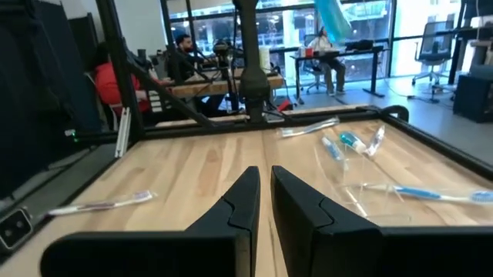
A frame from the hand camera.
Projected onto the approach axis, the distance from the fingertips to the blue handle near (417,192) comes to 23 centimeters.
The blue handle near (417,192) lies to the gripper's right.
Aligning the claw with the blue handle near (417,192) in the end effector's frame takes 25 centimeters to the right and 16 centimeters down.
